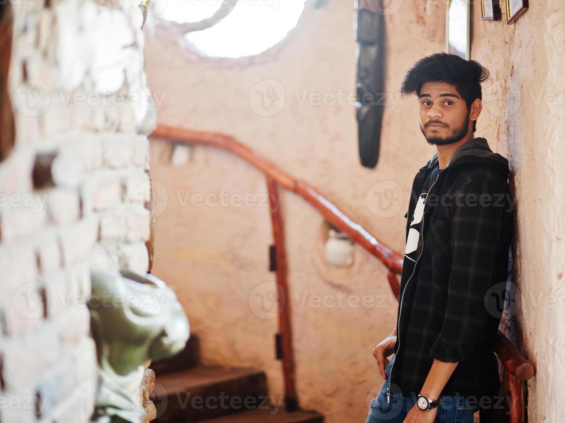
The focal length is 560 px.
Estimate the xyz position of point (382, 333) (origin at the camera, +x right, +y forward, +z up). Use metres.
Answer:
(0.49, 2.74, -0.60)

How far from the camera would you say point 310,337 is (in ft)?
9.59

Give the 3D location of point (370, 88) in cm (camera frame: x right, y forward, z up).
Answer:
(42, 263, 59)

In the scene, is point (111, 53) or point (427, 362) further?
point (427, 362)

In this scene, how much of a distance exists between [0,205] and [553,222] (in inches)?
39.4

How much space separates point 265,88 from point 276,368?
1.49m

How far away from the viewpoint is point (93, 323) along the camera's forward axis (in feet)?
3.27

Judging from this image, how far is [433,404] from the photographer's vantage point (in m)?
1.28

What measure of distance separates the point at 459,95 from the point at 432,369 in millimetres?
701

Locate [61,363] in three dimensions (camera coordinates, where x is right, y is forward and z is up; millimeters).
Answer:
(-342, 871, -236)

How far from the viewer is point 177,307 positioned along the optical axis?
1.14 meters

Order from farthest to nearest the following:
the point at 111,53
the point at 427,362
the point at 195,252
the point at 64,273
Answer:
1. the point at 195,252
2. the point at 427,362
3. the point at 111,53
4. the point at 64,273

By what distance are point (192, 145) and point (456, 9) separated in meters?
1.55

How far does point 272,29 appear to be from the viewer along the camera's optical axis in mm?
2976

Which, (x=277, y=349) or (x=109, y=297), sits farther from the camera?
(x=277, y=349)

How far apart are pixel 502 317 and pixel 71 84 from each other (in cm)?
124

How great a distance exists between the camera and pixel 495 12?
1523 mm

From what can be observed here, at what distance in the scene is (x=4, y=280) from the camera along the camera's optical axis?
2.36 ft

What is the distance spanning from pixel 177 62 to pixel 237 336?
1526 mm

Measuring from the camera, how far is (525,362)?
1.22m

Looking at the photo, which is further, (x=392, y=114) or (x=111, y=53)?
(x=392, y=114)

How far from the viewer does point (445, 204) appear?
1.33m

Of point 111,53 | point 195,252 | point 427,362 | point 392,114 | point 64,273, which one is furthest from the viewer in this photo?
point 195,252
